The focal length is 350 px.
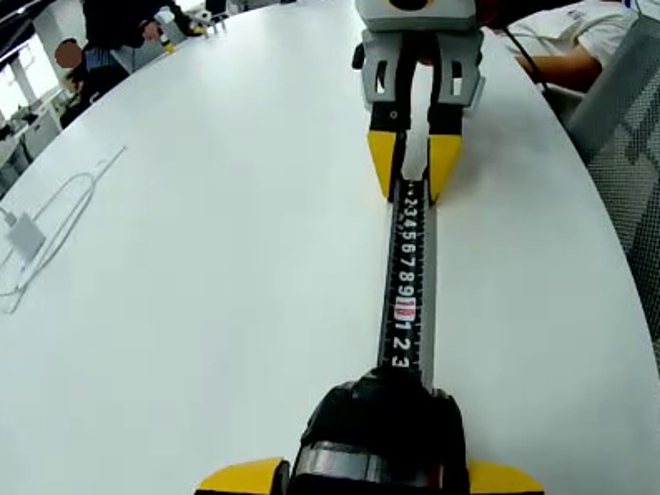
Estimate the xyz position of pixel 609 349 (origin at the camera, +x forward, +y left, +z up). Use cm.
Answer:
(14.2, -15.2, -5.1)

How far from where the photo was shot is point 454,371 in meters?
0.16

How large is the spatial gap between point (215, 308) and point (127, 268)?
117 mm

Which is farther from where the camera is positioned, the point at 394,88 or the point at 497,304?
the point at 394,88

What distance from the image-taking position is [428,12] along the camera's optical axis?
0.593 feet

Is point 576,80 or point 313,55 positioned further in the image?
point 576,80

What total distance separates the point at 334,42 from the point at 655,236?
2.043 ft

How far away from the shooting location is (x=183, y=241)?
0.27m

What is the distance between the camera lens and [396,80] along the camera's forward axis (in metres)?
0.23

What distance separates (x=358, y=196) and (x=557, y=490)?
22.8 cm

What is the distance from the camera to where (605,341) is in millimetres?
146

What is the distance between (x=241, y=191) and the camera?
298 mm

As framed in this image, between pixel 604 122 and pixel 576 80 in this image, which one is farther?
pixel 576 80

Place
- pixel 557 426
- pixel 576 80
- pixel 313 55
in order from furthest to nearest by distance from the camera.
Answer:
pixel 576 80
pixel 313 55
pixel 557 426

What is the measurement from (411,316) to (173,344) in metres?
0.15

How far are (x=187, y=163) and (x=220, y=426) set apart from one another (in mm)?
296

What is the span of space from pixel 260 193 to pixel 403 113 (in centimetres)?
13.1

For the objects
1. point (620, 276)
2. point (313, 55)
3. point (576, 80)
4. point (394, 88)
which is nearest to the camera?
point (620, 276)

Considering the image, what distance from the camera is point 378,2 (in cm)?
18.6

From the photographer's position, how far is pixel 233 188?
1.001 feet

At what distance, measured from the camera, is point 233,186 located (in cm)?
30.8

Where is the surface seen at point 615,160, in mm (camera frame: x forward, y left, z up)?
(231, -247, 91)

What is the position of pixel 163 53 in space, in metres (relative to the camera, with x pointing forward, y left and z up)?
(1.159, 0.692, 0.801)
